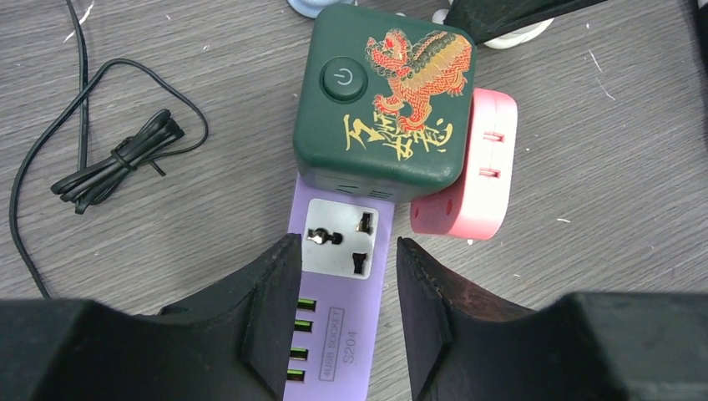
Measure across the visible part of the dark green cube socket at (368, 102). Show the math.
Real size ≈ 5.4 cm
Edge pixels: (301, 90), (468, 121)
Size in the image = √((468 - 301)² + (121 - 90)²) = 170 px
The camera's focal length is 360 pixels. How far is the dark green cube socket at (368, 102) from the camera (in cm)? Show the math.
Depth = focal length · real size / size in the image = 360 · 5.4 / 170 = 11.4 cm
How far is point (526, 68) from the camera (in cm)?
23.4
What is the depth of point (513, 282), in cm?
21.7
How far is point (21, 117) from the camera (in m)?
0.17
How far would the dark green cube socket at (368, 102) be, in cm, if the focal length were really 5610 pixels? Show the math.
Depth = focal length · real size / size in the image = 5610 · 5.4 / 170 = 178.2 cm
